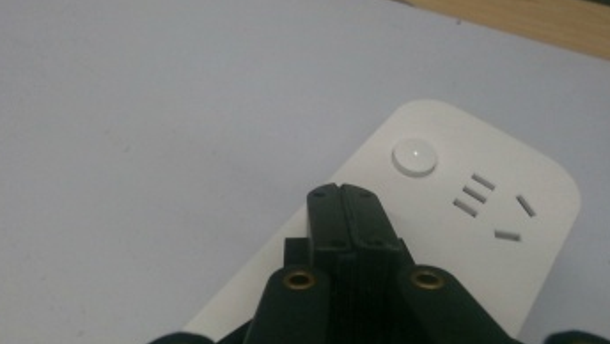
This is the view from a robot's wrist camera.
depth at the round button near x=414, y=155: 13 cm
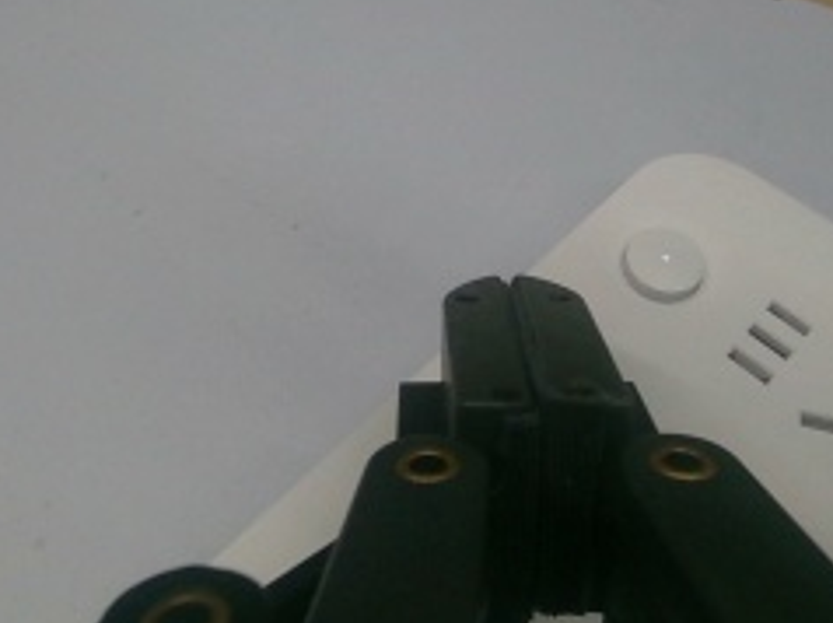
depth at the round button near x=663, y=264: 13 cm
